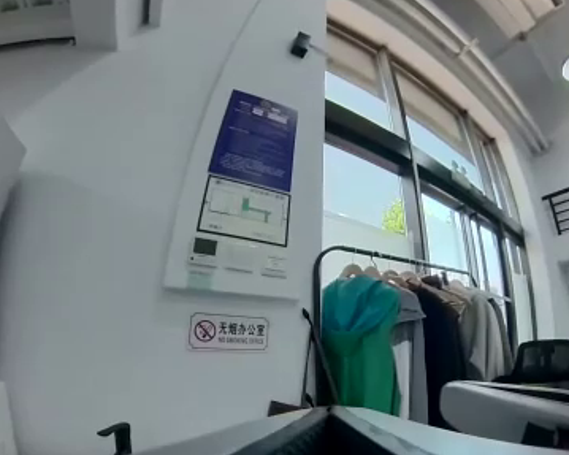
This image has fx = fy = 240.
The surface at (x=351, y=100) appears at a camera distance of 2053 mm.
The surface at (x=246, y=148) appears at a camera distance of 927 mm.
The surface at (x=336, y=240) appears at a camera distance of 1351 mm.
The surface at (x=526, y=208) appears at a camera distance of 2721 mm.
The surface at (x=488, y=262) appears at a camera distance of 1997 mm.
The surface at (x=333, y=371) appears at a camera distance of 724 mm.
